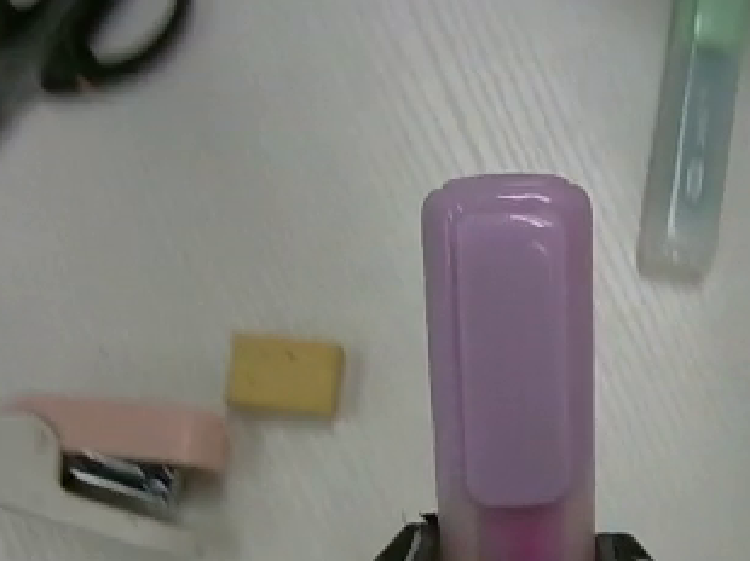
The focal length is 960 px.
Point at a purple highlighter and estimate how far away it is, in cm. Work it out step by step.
Location: (511, 542)
Edge pixels: (441, 544), (594, 541)
Apparent size = √((594 - 441)² + (544 - 541)²) = 153 px
Real size ≈ 2.1 cm
Depth = focal length × real size / apparent size = 960 × 2.1 / 153 = 13.2 cm
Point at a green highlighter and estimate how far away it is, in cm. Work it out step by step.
Location: (695, 107)
Edge pixels: (659, 101), (733, 112)
Apparent size = √((733 - 659)² + (112 - 101)²) = 75 px
Real size ≈ 2.5 cm
Depth = focal length × real size / apparent size = 960 × 2.5 / 75 = 32.0 cm
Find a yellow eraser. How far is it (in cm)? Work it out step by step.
Location: (284, 376)
Edge pixels: (227, 370), (343, 380)
Apparent size = √((343 - 227)² + (380 - 370)²) = 116 px
Real size ≈ 3.4 cm
Depth = focal length × real size / apparent size = 960 × 3.4 / 116 = 28.1 cm
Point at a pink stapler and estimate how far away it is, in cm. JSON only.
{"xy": [102, 475], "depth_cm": 26.3}
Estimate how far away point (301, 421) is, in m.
0.29
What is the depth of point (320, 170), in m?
0.30
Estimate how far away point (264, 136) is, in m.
0.30
